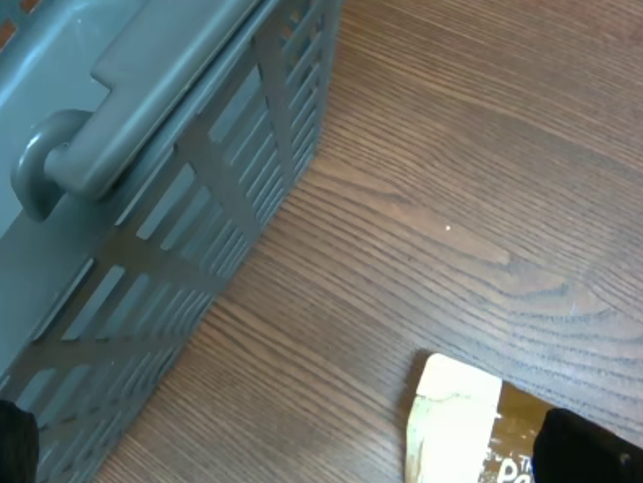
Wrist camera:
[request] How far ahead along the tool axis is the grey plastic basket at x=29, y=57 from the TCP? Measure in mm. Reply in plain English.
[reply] For the fingertips to be even with the grey plastic basket at x=29, y=57, the arm must advance 343 millimetres.
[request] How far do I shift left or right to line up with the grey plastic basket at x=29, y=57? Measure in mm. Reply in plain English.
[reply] I need to move sideways to line up with the grey plastic basket at x=29, y=57, and the move is 187 millimetres left.
